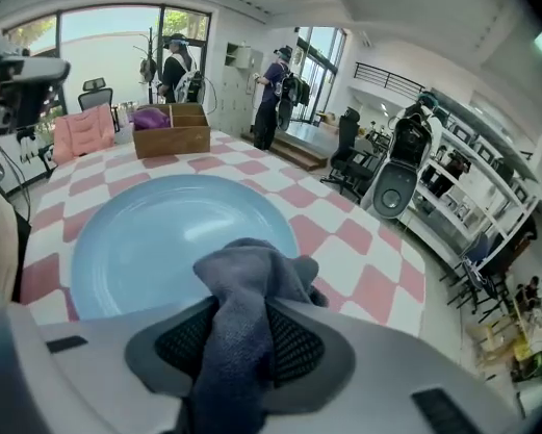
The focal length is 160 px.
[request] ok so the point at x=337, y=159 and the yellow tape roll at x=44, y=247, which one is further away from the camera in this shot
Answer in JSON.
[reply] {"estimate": null}
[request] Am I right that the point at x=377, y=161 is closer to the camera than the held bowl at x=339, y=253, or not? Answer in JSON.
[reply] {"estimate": null}
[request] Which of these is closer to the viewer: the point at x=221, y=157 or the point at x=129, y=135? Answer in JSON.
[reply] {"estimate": "point at x=221, y=157"}
